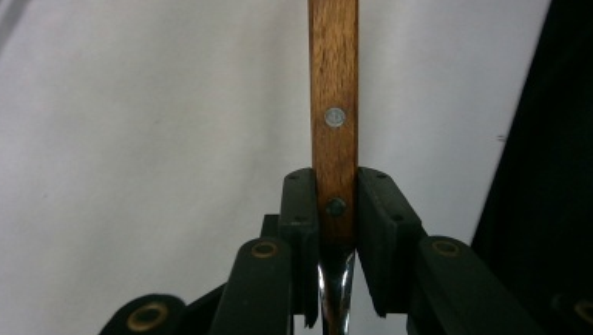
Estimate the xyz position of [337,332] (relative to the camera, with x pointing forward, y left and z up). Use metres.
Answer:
(0.089, -0.011, -0.045)

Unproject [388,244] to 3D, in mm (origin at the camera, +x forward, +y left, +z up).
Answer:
(70, -20, -16)

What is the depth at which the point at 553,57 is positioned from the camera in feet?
0.497

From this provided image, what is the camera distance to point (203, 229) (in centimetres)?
13.9

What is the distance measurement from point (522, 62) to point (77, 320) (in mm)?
219

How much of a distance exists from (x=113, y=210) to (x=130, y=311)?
0.320 ft

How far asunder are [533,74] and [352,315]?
0.438 ft

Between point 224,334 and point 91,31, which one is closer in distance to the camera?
point 224,334

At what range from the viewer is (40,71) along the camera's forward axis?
0.149m

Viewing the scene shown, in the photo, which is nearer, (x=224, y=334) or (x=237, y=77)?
(x=224, y=334)

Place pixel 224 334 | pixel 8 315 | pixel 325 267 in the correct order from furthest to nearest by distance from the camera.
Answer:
pixel 8 315
pixel 325 267
pixel 224 334

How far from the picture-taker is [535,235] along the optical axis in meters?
0.165

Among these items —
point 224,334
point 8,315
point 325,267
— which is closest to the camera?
point 224,334

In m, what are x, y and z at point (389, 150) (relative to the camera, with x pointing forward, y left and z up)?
(0.143, -0.040, 0.007)

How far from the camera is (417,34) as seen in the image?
5.92 inches

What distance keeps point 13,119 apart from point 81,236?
60 millimetres

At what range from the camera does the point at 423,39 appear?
0.150 meters

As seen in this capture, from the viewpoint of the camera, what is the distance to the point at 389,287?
0.072 m

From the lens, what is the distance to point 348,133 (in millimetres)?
87

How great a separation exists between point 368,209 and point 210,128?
3.43 inches

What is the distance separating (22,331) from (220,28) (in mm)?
149

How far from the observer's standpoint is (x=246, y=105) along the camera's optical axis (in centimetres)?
14.6

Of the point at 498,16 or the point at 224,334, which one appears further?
the point at 498,16
